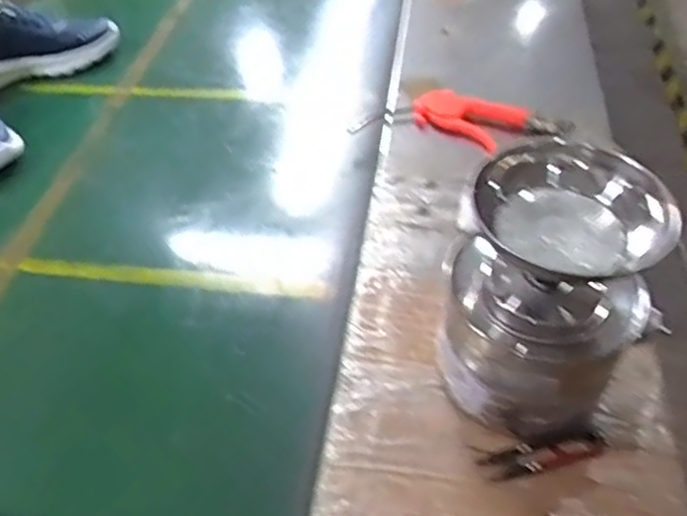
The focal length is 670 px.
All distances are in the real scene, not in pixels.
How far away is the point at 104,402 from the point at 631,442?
450mm

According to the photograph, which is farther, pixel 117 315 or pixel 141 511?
pixel 117 315

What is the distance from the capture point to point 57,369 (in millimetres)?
615

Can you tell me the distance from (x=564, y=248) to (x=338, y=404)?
0.743 ft

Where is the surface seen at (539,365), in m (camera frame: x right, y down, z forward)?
(0.134, 0.074, 0.465)

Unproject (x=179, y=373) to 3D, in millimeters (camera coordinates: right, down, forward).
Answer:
(-153, 108, 619)

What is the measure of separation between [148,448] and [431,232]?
1.166 feet

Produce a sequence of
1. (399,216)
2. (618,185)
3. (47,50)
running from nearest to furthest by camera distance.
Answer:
(618,185) < (399,216) < (47,50)

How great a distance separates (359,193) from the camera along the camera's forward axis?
2.649ft

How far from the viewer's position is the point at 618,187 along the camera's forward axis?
1.544ft

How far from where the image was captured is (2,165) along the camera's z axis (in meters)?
0.845

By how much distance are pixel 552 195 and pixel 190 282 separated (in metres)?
0.373

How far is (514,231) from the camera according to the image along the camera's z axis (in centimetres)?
46.6

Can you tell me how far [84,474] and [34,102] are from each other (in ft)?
1.897

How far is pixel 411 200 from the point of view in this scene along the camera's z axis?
75.3 centimetres

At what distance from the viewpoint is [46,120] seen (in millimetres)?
904

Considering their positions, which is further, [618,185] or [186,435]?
[186,435]

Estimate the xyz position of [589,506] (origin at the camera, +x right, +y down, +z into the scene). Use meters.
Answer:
(0.180, 0.182, 0.499)

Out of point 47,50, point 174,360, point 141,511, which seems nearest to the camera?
point 141,511

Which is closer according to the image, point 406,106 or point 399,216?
point 399,216

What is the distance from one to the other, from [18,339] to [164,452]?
187mm

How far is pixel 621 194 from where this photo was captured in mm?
469

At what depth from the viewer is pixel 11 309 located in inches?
25.83
